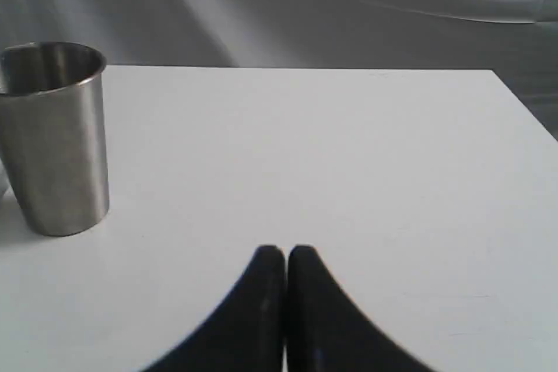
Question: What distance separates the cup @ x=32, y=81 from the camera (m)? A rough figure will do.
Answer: Approximately 0.39 m.

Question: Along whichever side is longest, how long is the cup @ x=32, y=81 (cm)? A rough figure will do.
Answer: I'd guess 14 cm.

